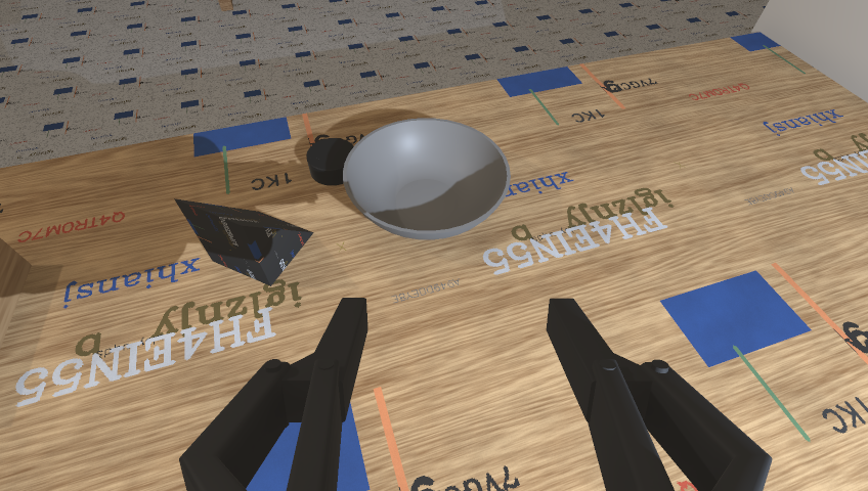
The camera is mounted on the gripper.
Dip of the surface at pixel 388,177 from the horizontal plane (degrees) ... 37°
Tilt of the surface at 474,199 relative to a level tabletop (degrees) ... 37°
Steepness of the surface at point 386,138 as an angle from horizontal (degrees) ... 65°
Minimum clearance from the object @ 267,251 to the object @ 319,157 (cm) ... 5.2 centimetres
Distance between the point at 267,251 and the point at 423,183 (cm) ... 15.7 centimetres
